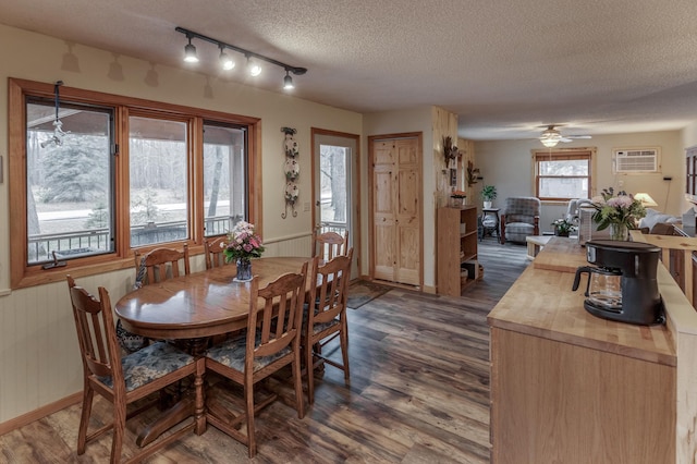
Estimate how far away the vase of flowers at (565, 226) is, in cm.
440.2
